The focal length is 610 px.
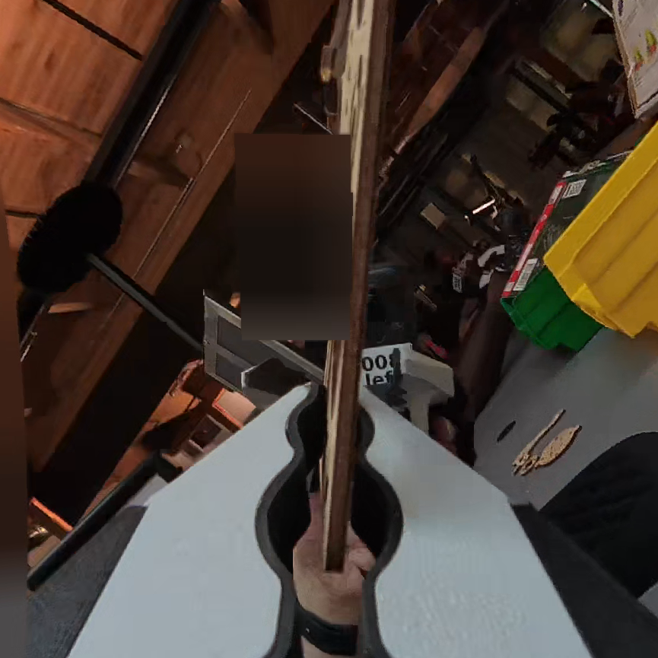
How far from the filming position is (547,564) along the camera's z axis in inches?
3.13

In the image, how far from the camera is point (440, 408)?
0.296 metres

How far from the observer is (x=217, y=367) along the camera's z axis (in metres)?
0.922

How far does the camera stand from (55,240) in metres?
1.909

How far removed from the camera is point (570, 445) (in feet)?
1.610

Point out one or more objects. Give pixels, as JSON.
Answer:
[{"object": "wooden sheet", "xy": [363, 195]}]

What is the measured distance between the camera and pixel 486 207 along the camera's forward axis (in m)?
5.213

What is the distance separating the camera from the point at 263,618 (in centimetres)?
7.1

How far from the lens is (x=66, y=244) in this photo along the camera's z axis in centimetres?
195.5
